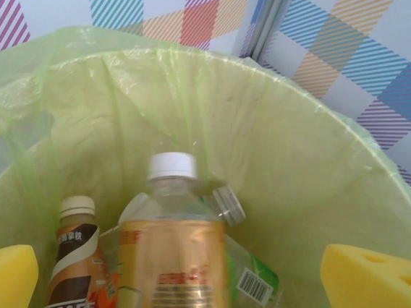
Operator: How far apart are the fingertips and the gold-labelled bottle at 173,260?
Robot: ~0.061 meters.
